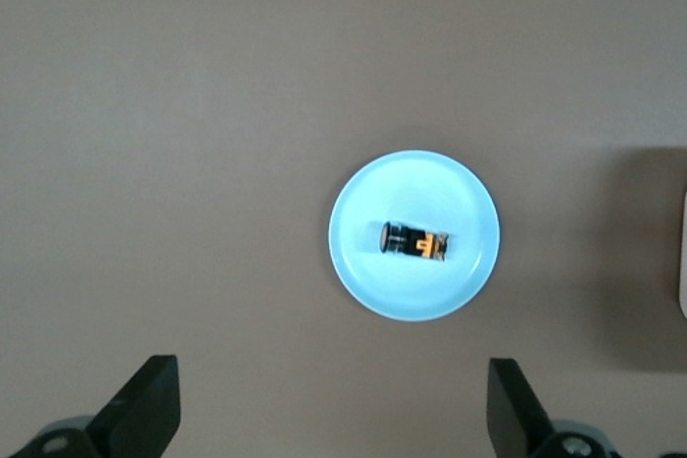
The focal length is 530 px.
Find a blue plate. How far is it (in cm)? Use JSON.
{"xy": [423, 190], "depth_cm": 58.3}
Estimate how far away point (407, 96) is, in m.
0.584
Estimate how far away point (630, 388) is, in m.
0.599
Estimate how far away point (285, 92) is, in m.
0.581
